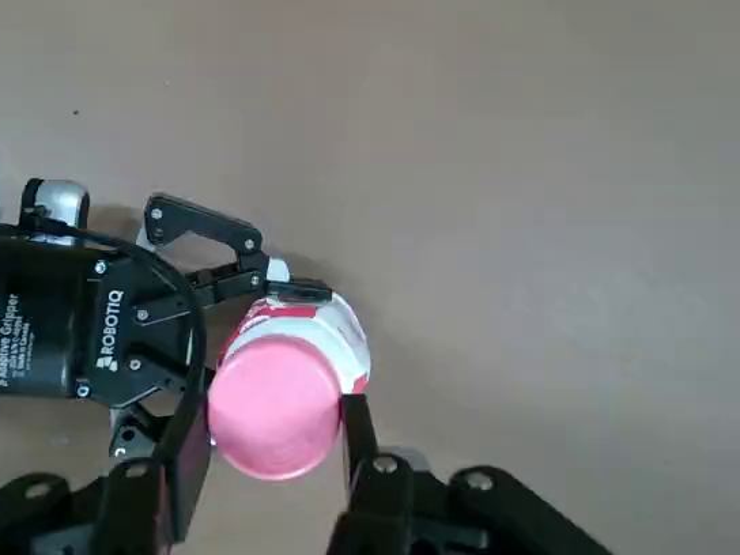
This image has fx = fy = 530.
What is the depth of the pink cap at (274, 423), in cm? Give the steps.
Physical size ≈ 4.0 cm
Opposite edges: (274, 336), (274, 479)
Size in the image = 479 − 336 = 143 px
Depth = focal length × physical size / size in the image = 530 × 4.0 / 143 = 14.8 cm
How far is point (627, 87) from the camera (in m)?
0.375
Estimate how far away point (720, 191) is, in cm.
36.4
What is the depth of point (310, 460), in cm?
14.7
